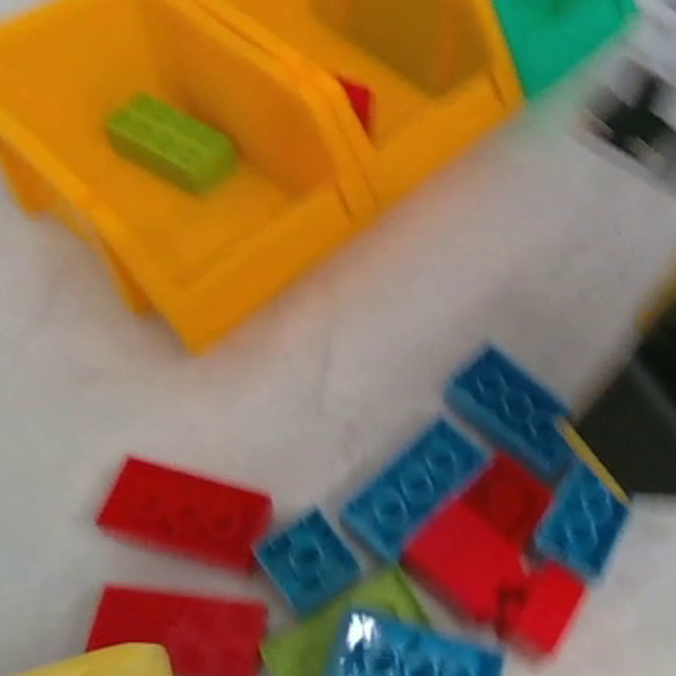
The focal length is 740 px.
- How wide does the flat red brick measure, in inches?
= 1.2
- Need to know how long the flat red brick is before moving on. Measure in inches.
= 2.5
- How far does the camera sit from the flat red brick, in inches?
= 11.9
